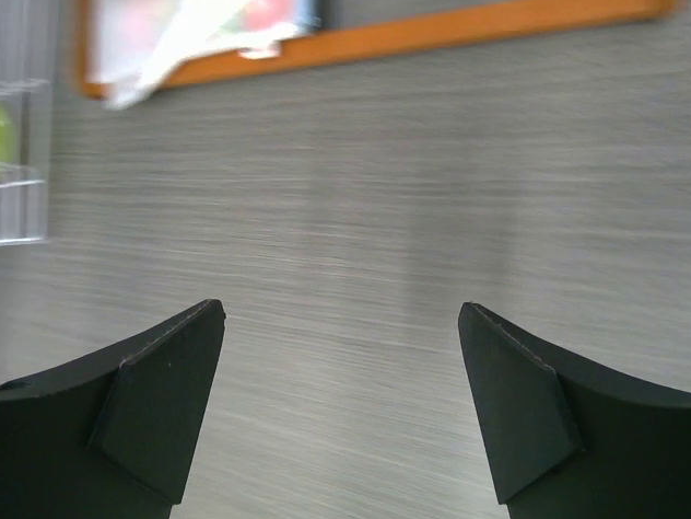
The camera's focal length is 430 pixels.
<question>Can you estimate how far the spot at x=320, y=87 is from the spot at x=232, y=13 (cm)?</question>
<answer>8.8</answer>
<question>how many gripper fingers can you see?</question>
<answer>two</answer>
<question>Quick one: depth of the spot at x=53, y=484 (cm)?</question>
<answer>6.7</answer>
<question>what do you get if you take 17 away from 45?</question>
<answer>45 minus 17 is 28.</answer>
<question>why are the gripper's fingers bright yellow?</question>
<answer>they're not, they're black or very dark</answer>
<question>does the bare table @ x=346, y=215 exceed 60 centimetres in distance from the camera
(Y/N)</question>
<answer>N</answer>
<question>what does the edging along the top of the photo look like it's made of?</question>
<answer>wood, by the look of it</answer>
